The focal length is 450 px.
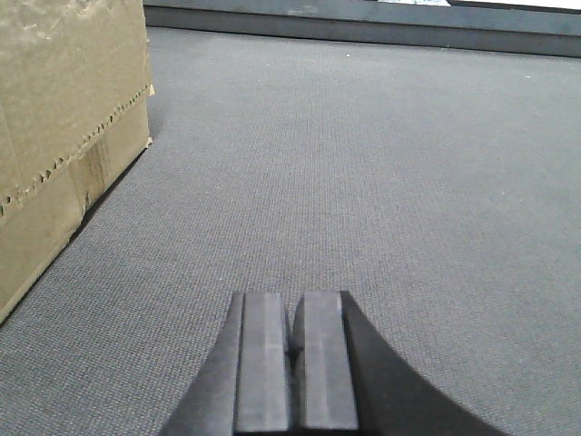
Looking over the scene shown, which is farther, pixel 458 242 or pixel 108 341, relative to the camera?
pixel 458 242

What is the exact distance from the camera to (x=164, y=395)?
231 mm

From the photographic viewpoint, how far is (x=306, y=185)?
1.369ft

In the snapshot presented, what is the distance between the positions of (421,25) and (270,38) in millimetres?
295

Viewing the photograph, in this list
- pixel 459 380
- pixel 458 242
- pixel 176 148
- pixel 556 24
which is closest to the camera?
pixel 459 380

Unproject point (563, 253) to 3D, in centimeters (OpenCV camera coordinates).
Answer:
(21.1, 3.9, 35.0)

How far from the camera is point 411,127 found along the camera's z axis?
0.545 meters

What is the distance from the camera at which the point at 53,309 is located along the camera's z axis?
27.5 centimetres

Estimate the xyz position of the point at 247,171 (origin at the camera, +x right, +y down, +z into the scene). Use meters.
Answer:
(-0.042, -0.031, 0.434)

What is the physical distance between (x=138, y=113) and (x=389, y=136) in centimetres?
27.5

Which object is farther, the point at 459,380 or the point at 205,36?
the point at 205,36

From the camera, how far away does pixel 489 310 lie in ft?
0.964

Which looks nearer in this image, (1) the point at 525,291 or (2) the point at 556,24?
(1) the point at 525,291

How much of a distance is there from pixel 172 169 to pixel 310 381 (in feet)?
1.226

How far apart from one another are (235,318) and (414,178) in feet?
1.215

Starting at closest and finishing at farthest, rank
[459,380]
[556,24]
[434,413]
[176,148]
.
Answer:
1. [434,413]
2. [459,380]
3. [176,148]
4. [556,24]

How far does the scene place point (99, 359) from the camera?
24.9 centimetres

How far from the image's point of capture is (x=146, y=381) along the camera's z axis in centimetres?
23.7

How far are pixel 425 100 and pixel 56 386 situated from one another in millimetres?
551

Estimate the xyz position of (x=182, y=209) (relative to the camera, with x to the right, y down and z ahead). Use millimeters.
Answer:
(-89, 5, 374)

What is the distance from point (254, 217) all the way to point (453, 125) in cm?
31.7

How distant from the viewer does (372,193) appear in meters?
0.411

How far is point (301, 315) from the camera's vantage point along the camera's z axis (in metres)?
0.101
